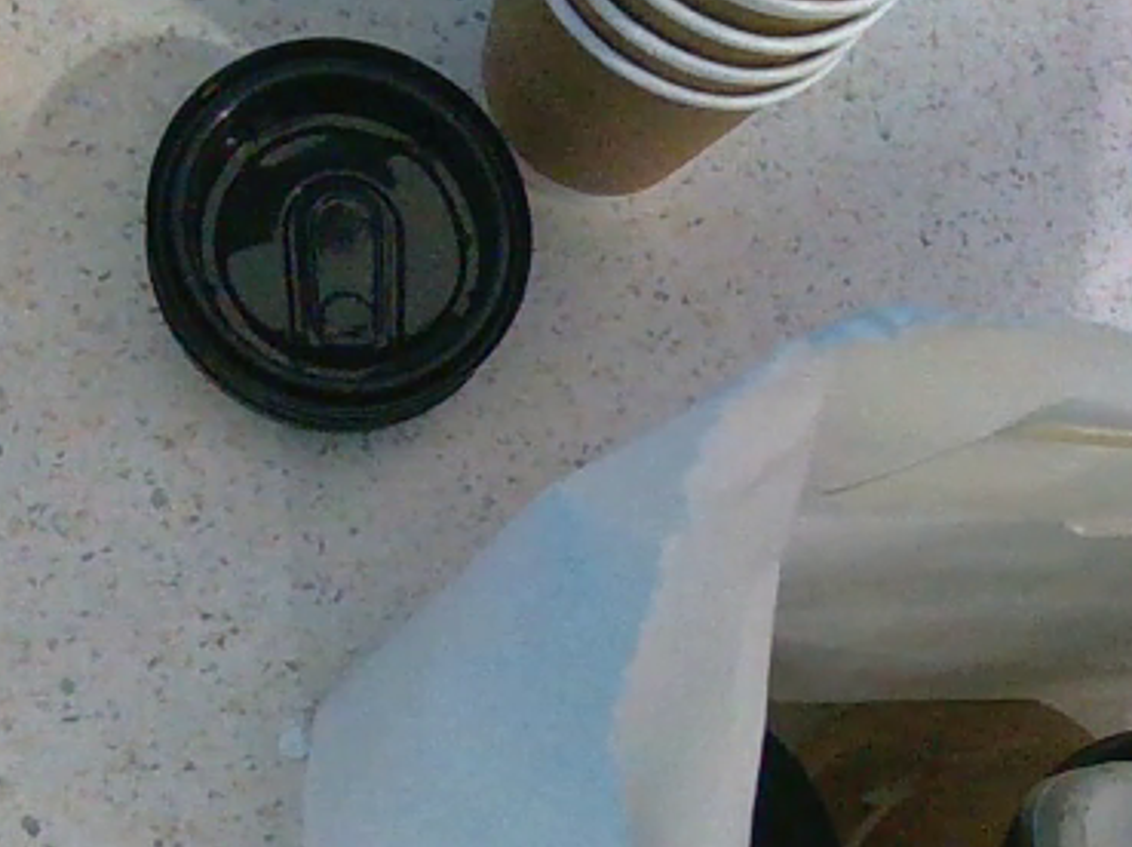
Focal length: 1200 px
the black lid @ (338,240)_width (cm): 9.0
